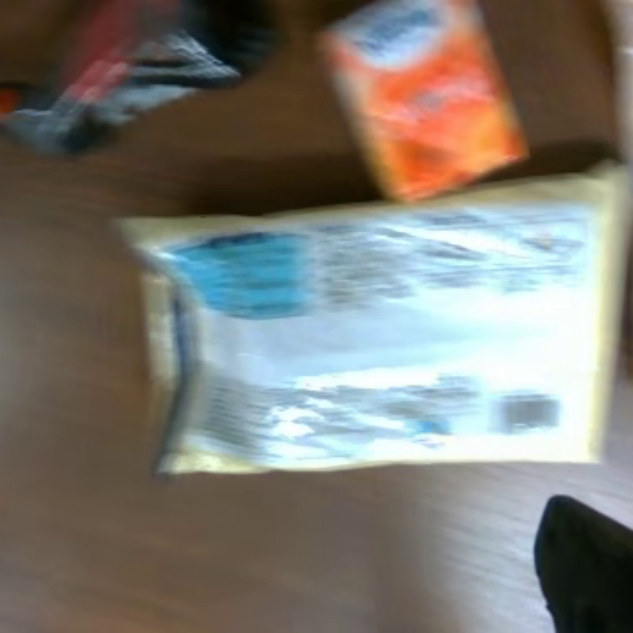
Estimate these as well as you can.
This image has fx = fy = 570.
Prompt: If one sentence says the orange carton at (421, 81) is not left of centre and another says the orange carton at (421, 81) is not right of centre, which sentence is correct, the first or the second?
1) the first 2) the second
Response: 1) the first

Prompt: On a centred gripper, which side is a bumper pad against the orange carton at (421, 81) least needed, right or left?
1) right 2) left
Response: 2) left

